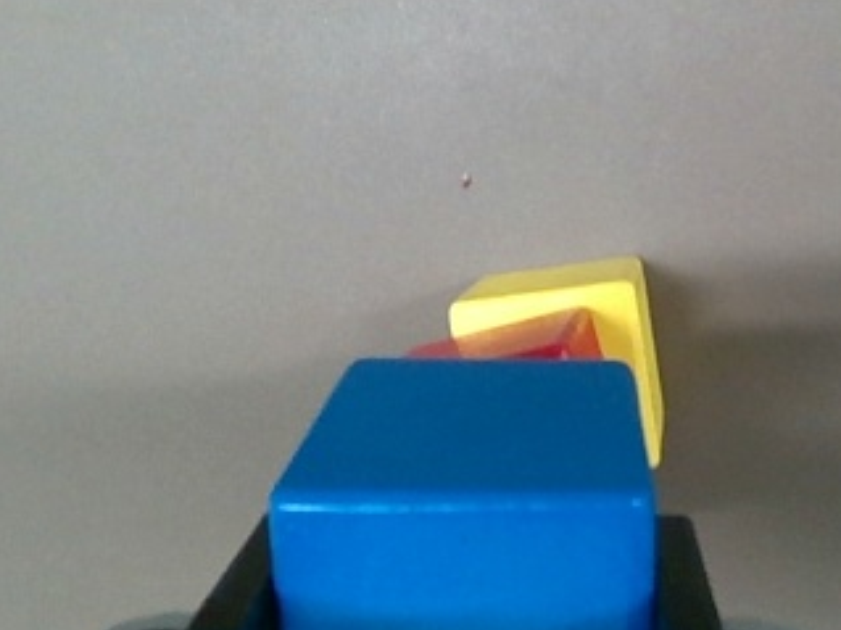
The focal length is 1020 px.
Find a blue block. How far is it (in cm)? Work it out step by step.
Location: (465, 502)
Endpoints: (278, 593), (652, 593)
Apparent span = 652 − 278 = 374 px
Physical span ≈ 4.8 cm
Distance = focal length × physical span / apparent span = 1020 × 4.8 / 374 = 13.1 cm
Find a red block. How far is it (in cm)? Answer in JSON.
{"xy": [562, 336], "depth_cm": 23.7}
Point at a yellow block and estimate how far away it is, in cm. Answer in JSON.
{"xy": [610, 288], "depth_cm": 26.3}
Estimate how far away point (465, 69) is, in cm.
30.9
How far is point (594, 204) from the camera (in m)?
0.307
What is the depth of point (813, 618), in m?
0.309
